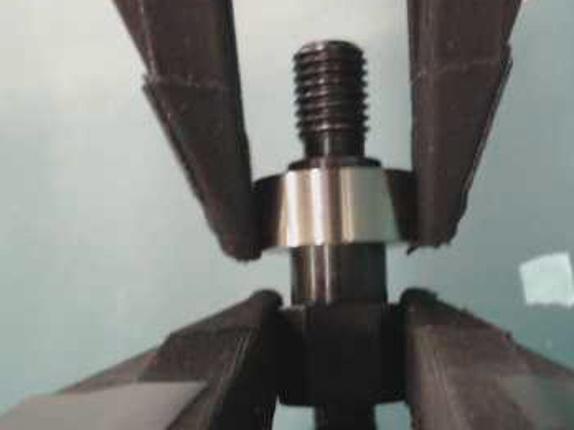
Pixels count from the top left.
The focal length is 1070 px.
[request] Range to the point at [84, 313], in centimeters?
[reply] 25.1 centimeters
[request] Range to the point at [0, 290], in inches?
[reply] 10.1 inches
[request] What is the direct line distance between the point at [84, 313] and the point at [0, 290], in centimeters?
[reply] 2.2 centimeters
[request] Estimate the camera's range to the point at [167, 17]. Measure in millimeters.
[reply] 126 millimeters
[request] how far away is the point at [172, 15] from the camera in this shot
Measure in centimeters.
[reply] 12.6 centimeters
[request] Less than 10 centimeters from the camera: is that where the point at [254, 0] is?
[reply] No
